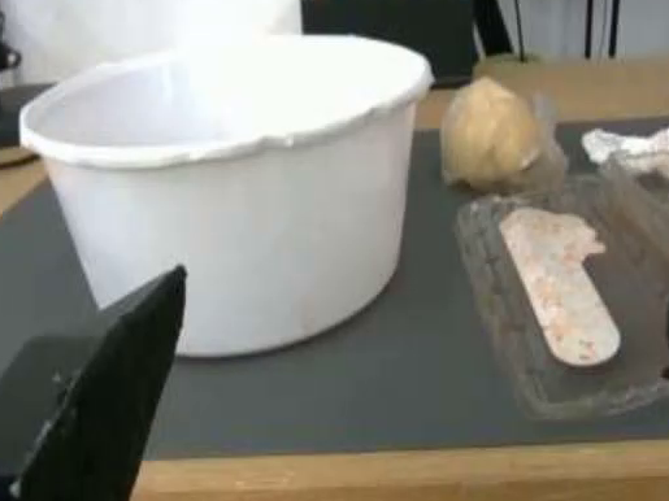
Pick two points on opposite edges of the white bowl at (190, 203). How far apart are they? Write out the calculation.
True span ≈ 18.1 cm
Opposite edges: (68, 228), (411, 159)
Apparent span = √((411 - 68)² + (228 - 159)²) = 350 px
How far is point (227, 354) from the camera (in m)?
0.33
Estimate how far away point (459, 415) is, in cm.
28.9
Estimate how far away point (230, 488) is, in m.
0.26
